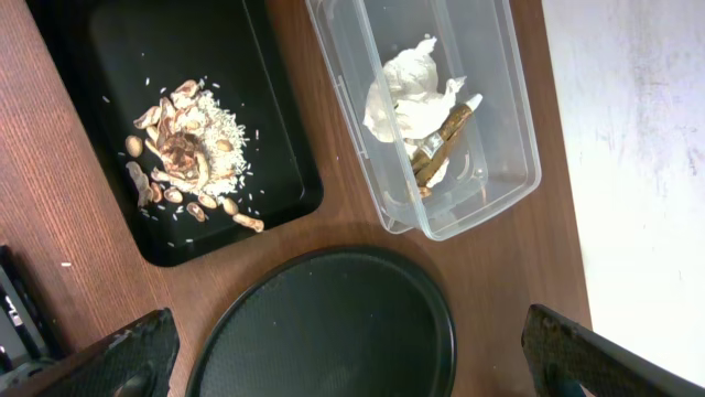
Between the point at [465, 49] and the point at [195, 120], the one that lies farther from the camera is the point at [465, 49].
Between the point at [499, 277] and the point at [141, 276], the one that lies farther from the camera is the point at [499, 277].
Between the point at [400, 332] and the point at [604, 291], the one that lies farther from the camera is the point at [604, 291].
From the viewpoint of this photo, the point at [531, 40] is 56 cm away.
